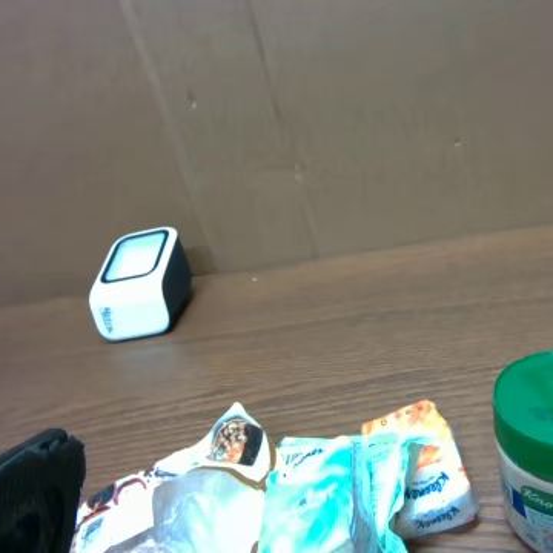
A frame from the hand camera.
Ignore everything else; how wide is the scanner? [metres]
0.119 m.

How distant is the teal packet located at (x=344, y=492) from the scanner located at (x=140, y=281)? [metres]
0.408 m.

Depth estimate for the teal packet, please. [metres]
0.224 m.

From the camera, how far is the scanner? [metres]
0.553 m.

